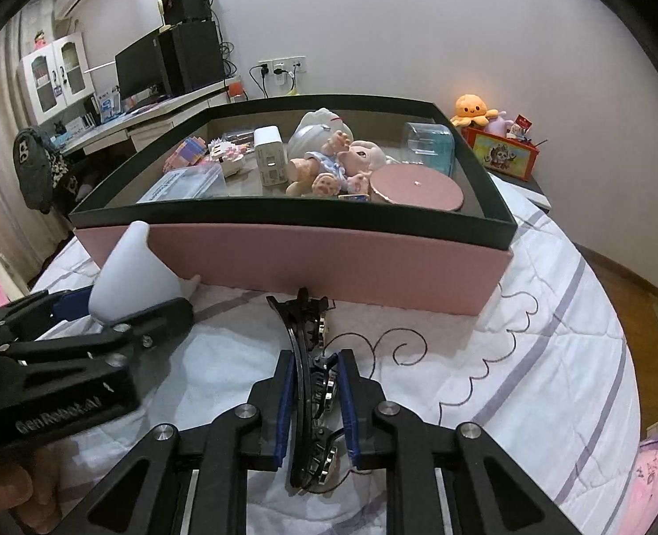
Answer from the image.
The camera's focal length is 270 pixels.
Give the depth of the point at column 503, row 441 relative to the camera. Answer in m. The depth is 0.082m.
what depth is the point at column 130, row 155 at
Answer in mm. 1472mm or so.
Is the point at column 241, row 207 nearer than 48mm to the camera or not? no
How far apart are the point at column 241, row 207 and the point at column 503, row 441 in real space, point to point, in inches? Somewhere around 6.0in.
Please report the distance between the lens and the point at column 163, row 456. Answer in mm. 47mm.
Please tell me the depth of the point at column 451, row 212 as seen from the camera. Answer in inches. I'd say 3.8in.
